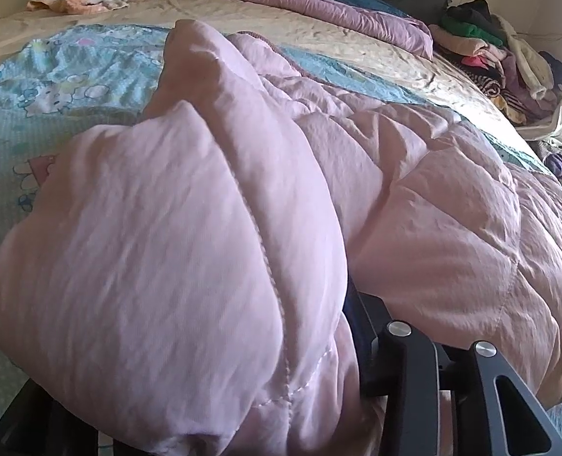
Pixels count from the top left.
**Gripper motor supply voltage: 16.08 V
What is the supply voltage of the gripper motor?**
The gripper motor supply voltage is 16.08 V.

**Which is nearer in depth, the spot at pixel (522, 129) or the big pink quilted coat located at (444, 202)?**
Should be the big pink quilted coat located at (444, 202).

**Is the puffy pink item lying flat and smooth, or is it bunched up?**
It is bunched up into thick folds.

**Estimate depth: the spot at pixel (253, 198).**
Somewhere near 0.066 m.

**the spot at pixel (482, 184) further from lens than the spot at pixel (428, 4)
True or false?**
false

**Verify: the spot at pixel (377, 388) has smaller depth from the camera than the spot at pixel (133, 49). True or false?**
true

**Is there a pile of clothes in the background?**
Yes, there is a pile of clothes in the background.

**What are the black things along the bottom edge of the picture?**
They look like the black fingers of the gripper.

